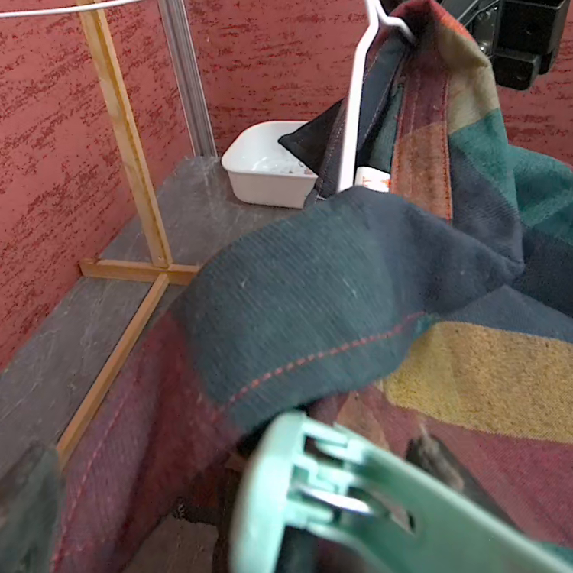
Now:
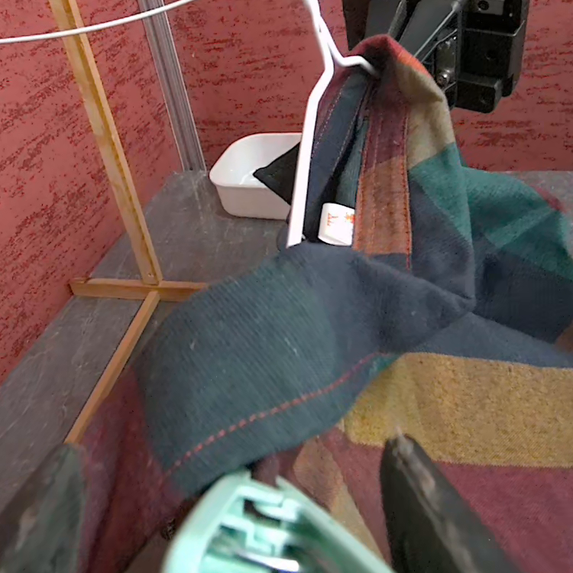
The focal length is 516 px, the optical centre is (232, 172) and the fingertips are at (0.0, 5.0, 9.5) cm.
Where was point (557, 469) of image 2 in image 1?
out of view
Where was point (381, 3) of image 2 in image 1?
out of view
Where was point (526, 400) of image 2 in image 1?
[563, 377]
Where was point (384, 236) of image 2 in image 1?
[423, 201]
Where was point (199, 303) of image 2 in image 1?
[248, 243]
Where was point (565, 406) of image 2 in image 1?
out of view
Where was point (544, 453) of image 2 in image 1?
out of view
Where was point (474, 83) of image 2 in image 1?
[512, 58]
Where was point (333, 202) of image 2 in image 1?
[367, 166]
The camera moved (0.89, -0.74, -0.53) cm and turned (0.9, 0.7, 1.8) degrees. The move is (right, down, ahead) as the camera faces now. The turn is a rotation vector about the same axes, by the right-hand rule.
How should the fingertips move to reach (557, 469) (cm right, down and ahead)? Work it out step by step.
Match in image 1: out of view, so can't triangulate
Estimated depth ≈ 17.8 cm
Right of the camera ≈ 11.3 cm
Down from the camera ≈ 9.6 cm
From the fingertips = (right, down, depth) − fingertips = (11.3, 9.6, 17.8) − (0.0, 5.0, 9.5) = (11.3, 4.6, 8.3) cm
Would closing now pinch that exact spot? no
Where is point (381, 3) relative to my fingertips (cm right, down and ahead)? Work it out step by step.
Match in image 1: out of view, so can't triangulate
Estimated depth ≈ 29.1 cm
Right of the camera ≈ 8.4 cm
Down from the camera ≈ -8.9 cm
From the fingertips = (right, down, depth) − fingertips = (8.4, -8.9, 29.1) − (0.0, 5.0, 9.5) = (8.4, -13.9, 19.6) cm
Would closing now pinch that exact spot? no
